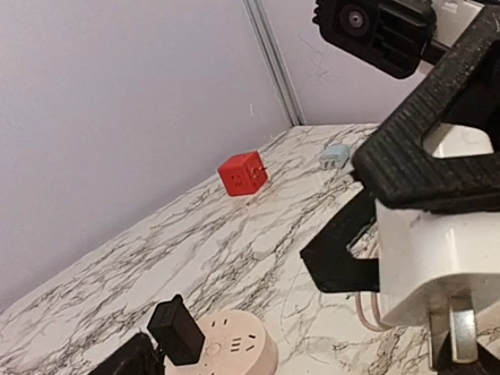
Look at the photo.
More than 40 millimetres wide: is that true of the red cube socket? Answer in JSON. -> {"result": true}
